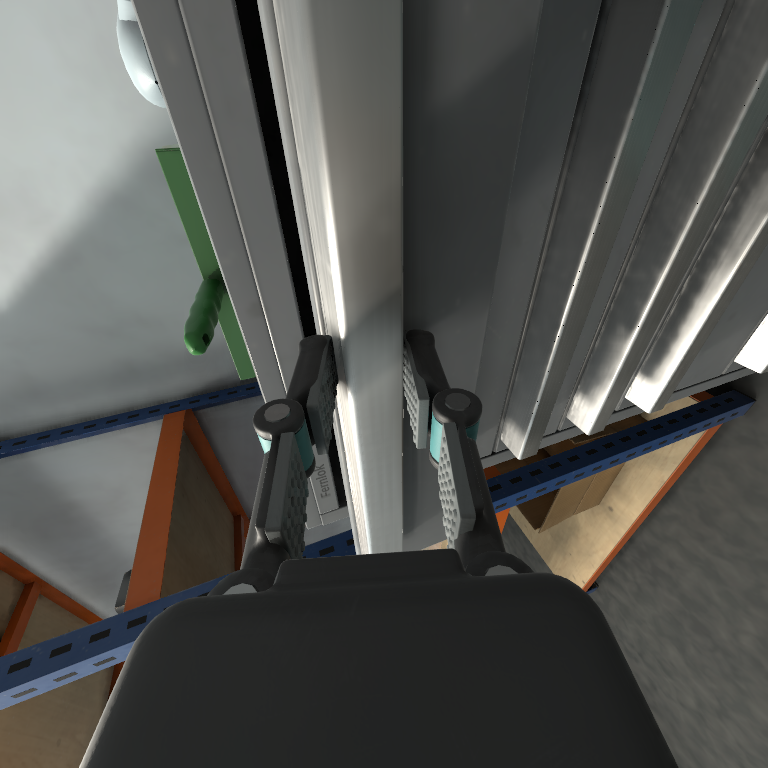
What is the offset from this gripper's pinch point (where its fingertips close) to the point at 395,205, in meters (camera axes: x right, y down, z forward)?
(0.009, -0.050, -0.036)

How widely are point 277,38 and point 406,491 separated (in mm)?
242

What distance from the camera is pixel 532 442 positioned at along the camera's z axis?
0.36 meters

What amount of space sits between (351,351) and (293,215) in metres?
0.46

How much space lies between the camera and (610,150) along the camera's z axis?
20.2 cm

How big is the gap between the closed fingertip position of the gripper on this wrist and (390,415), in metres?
0.02

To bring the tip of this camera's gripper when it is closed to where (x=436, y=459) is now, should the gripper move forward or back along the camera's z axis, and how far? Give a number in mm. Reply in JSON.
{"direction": "back", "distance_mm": 24}

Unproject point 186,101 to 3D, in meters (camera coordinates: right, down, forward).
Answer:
(-0.086, -0.123, 0.148)

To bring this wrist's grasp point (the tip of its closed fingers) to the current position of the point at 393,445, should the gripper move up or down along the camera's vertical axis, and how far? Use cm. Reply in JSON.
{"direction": "down", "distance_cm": 3.2}

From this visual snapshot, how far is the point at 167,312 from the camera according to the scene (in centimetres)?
62.2

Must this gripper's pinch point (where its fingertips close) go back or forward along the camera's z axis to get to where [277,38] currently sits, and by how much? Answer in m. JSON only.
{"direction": "back", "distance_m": 0.040}

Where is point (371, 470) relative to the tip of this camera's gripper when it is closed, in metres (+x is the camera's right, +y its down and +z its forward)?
(0.000, 0.046, 0.032)

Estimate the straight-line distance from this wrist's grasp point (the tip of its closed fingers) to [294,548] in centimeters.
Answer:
7.0

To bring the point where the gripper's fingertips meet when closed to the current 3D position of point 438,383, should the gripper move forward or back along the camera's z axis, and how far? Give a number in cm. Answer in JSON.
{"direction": "back", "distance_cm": 2.5}

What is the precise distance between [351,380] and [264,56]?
0.48 meters

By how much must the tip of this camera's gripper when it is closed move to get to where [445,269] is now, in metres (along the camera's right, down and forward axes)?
(0.034, -0.050, 0.021)

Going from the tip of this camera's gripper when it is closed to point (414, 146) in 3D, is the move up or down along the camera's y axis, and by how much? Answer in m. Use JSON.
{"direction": "up", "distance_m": 0.083}

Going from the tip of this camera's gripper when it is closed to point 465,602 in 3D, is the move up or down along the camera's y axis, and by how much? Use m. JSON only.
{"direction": "down", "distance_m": 0.035}

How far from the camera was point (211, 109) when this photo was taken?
15.2 cm

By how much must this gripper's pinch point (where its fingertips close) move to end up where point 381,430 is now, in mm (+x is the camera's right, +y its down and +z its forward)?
(5, 24, 18)
